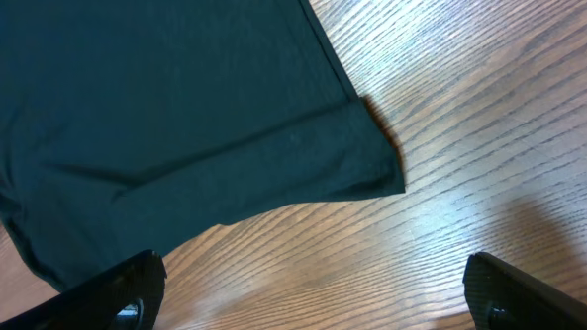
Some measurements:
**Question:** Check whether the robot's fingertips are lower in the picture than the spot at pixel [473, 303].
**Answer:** No.

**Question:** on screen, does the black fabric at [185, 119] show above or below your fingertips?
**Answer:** Above.

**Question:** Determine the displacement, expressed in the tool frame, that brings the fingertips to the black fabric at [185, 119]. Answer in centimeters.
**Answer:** left by 13, down by 3 and forward by 23

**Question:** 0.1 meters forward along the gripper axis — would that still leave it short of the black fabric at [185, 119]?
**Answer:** Yes.

